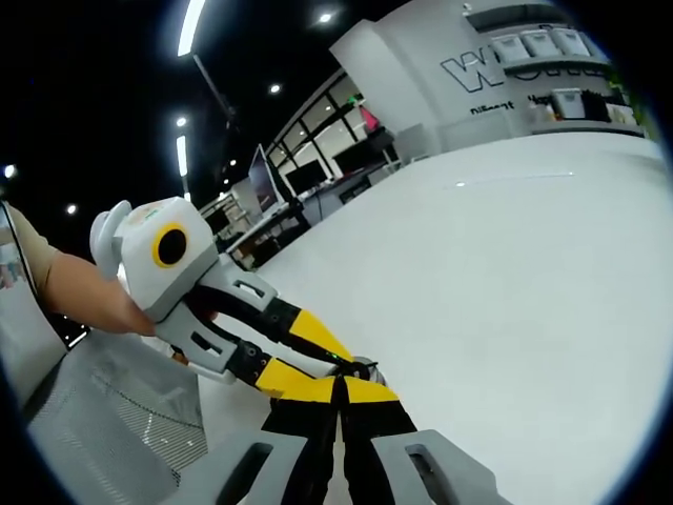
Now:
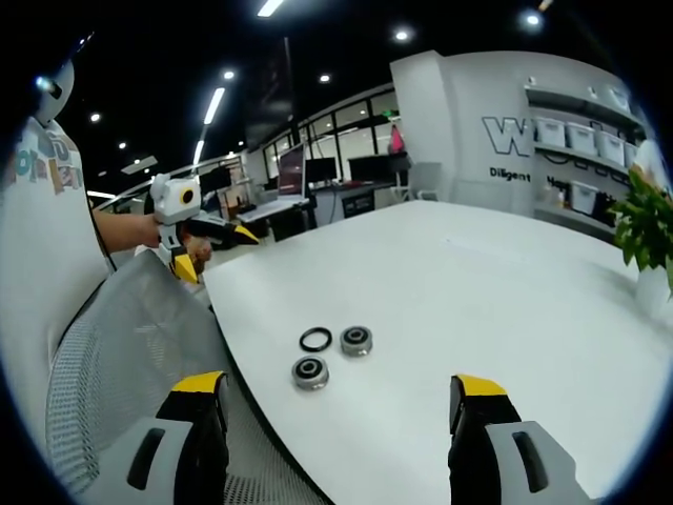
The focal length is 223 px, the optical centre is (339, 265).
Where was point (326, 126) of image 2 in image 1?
[300, 135]
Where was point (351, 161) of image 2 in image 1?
[336, 158]
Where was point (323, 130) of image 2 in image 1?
[299, 140]
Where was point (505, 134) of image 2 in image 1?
[469, 70]
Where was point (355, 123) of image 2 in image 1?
[326, 121]
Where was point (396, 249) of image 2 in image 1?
[399, 215]
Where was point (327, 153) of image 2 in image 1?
[309, 159]
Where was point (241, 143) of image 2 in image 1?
[226, 181]
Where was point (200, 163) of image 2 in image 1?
hidden
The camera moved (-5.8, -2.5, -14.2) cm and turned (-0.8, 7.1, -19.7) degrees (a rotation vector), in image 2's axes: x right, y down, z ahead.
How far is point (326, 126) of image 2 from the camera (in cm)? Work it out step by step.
In image 1: (300, 135)
Lens distortion: too large to triangulate
Estimated depth ≈ 348.1 cm
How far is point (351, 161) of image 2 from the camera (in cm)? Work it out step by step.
In image 1: (336, 158)
Lens distortion: too large to triangulate
Estimated depth ≈ 302.4 cm
